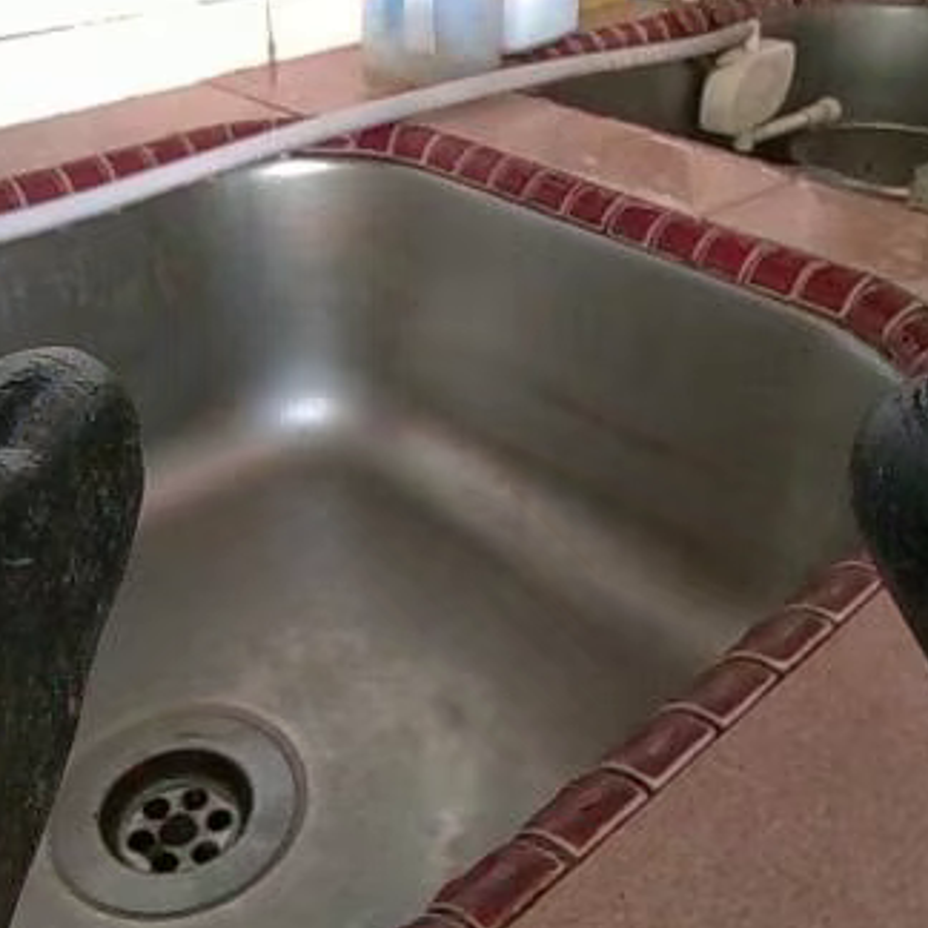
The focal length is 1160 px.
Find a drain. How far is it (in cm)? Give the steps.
Position in the image: (179, 809)
Edges: (53, 855), (297, 774)
Size in pixels = sqrt((297 - 53)**2 + (855 - 774)**2) = 257 px
Real size ~ 8.5 cm
Distance = focal length * real size / size in pixels = 1160 * 8.5 / 257 = 38.4 cm
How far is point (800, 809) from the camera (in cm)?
19.3
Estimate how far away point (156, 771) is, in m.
0.415
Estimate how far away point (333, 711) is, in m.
0.435
